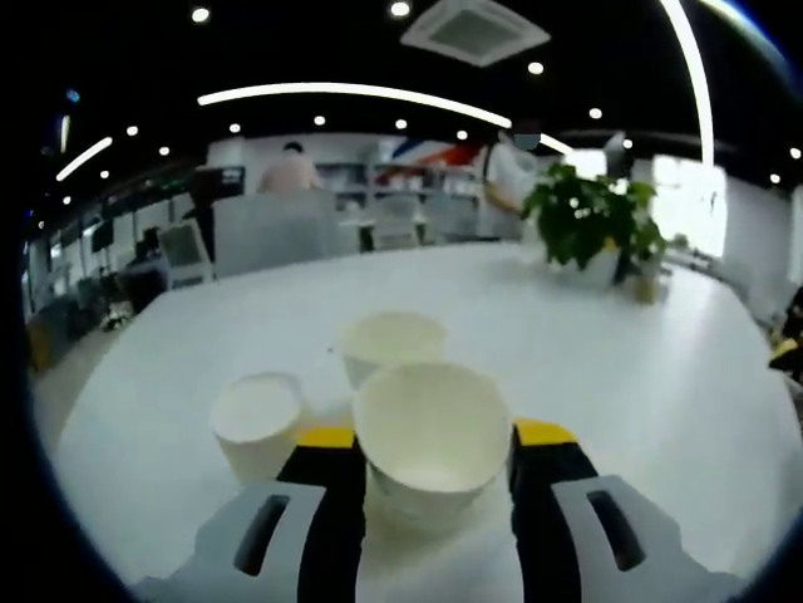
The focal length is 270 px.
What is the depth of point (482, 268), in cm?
71.7
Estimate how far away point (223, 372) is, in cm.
24.3
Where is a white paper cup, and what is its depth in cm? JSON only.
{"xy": [389, 338], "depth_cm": 17.3}
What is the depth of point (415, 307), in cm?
44.4
